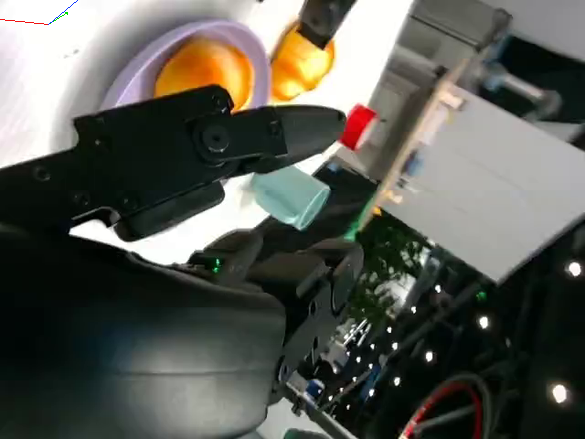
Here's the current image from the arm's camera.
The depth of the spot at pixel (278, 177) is 55.4 centimeters.
